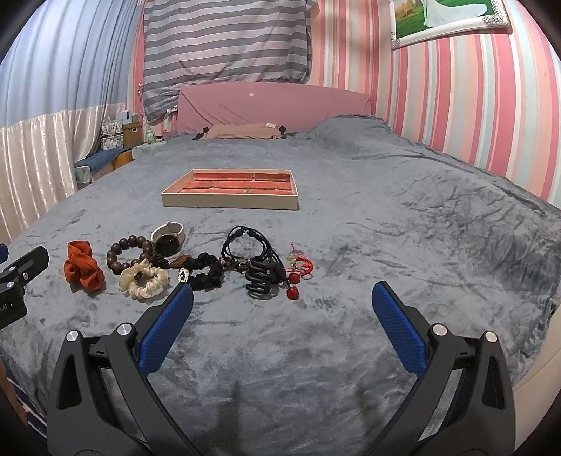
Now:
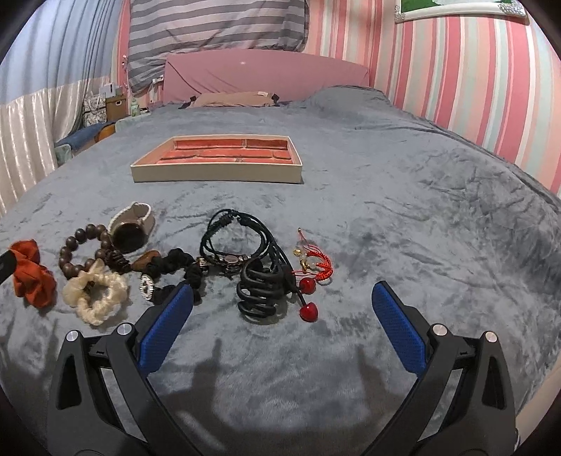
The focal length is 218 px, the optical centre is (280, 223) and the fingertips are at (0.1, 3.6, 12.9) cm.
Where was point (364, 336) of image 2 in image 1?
[331, 311]
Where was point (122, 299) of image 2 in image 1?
[165, 283]
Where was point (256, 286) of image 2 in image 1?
[258, 271]
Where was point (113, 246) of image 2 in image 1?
[154, 251]
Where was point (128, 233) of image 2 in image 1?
[164, 243]
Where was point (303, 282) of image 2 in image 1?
[291, 275]
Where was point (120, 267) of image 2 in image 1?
[161, 264]
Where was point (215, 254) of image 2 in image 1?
[231, 257]
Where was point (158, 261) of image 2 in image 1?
[191, 261]
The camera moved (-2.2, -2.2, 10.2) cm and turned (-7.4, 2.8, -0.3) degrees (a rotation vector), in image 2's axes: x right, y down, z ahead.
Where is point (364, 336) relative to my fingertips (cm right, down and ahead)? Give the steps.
Same point in image 1: (331, 311)
Lens distortion: too large to triangulate
Depth ~ 15.8 cm
Right of the camera ~ 7.2 cm
Down from the camera ~ 9.7 cm
Offset = (right, down, depth) - fingertips = (7.2, 9.7, 15.8) - (0.1, 3.6, 12.9) = (7.1, 6.1, 2.9) cm
Between the fingers? no
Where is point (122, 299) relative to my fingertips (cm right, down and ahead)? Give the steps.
Same point in image 1: (165, 283)
Lens distortion: too large to triangulate
Depth ~ 14.6 cm
Right of the camera ~ -14.0 cm
Down from the camera ~ 6.7 cm
Offset = (right, down, depth) - fingertips = (-14.0, 6.7, 14.6) - (0.1, 3.6, 12.9) = (-14.1, 3.1, 1.7) cm
Between the fingers? no
